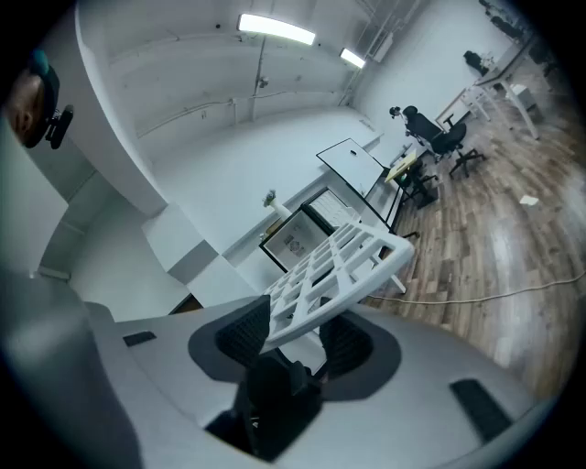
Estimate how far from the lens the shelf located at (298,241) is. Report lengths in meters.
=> 1.131 meters or so.
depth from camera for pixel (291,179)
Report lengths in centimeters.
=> The camera is 163.0 centimeters from pixel (291,179).
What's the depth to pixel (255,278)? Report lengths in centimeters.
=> It's 126.9 centimeters away.
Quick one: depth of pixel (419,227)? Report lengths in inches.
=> Pixel (419,227) sits about 57.4 inches away.
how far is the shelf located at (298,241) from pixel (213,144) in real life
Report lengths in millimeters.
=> It comes to 1746 millimeters.
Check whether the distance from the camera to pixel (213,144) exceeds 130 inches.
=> no
